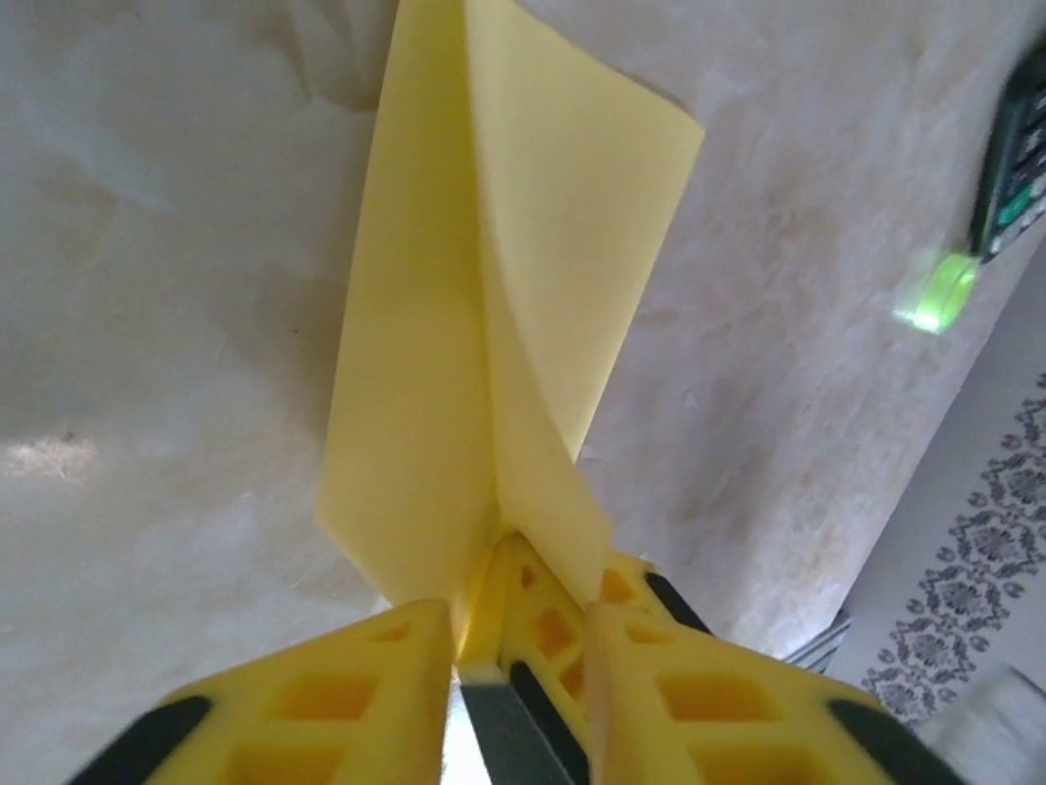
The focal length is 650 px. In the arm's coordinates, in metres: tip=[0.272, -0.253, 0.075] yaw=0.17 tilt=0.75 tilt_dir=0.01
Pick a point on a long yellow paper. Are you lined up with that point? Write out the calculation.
Long yellow paper: at (528, 172)
Going straight down, the gripper lands at: (314, 444)
Gap right in the picture ≈ 0.057 m
Gap up in the picture ≈ 0.046 m
Picture right, in the arm's axes = (cos(yaw), sin(yaw)) = (cos(0.17), sin(0.17)) = (0.986, 0.169)
Picture up, in the arm's axes = (-sin(yaw), cos(yaw)) = (-0.169, 0.986)
Move = gap right * picture right + gap up * picture up = 0.057 * (0.986, 0.169) + 0.046 * (-0.169, 0.986) = (0.048, 0.055) m
Target = tip + move = (0.272, -0.253) + (0.048, 0.055) = (0.320, -0.198) m
Length of the move = sqrt(0.048^2 + 0.055^2) = 0.073 m
Lined up (within 0.02 m)? 0.073 >= 0.02, so no
